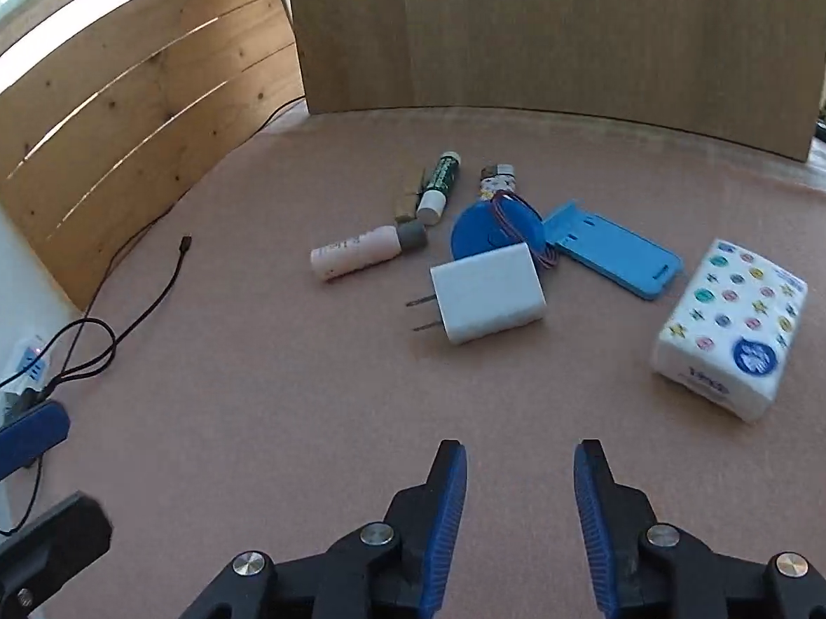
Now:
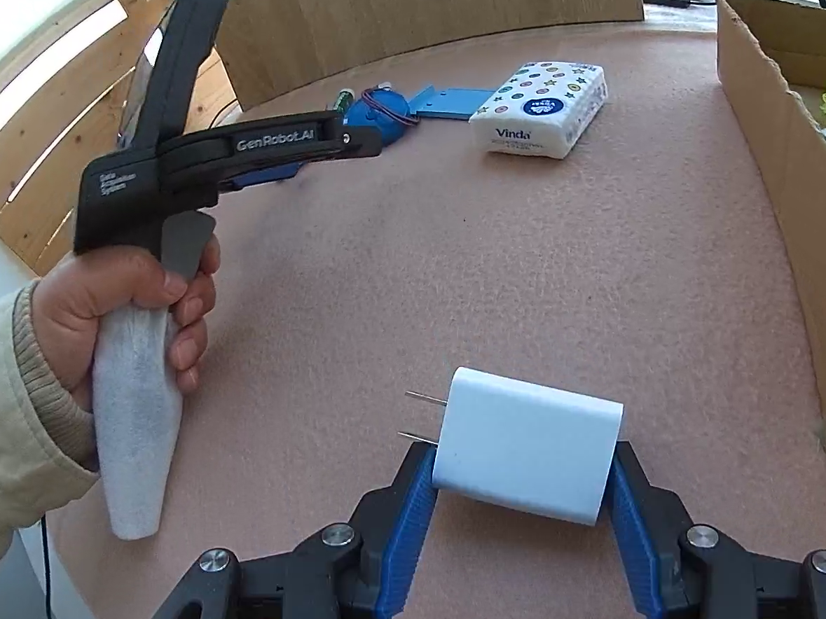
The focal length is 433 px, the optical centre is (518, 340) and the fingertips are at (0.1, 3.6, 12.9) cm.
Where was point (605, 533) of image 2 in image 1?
out of view
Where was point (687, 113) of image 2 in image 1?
out of view
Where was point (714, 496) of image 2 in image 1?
out of view
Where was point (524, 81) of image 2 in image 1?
[727, 288]
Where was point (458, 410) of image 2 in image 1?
out of view
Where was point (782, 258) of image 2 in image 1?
out of view
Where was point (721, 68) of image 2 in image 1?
out of view
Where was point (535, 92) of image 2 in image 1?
[744, 321]
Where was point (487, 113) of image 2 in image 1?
[685, 341]
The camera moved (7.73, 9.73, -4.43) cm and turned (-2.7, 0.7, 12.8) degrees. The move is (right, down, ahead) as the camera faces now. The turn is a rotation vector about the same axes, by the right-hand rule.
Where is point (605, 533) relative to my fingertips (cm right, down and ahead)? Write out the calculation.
Match in image 1: out of view, so can't triangulate
Estimated depth ≈ 11.7 cm
Right of the camera ≈ 2.6 cm
Down from the camera ≈ 5.7 cm
From the fingertips = (right, down, depth) − fingertips = (2.6, 5.7, 11.7) − (0.1, 3.6, 12.9) = (2.5, 2.1, -1.2) cm
Between the fingers? maybe
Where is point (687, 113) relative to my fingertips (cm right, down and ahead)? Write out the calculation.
Match in image 1: out of view, so can't triangulate
Estimated depth ≈ 21.5 cm
Right of the camera ≈ 10.0 cm
Down from the camera ≈ -13.3 cm
From the fingertips = (right, down, depth) − fingertips = (10.0, -13.3, 21.5) − (0.1, 3.6, 12.9) = (9.9, -16.9, 8.6) cm
Between the fingers? no
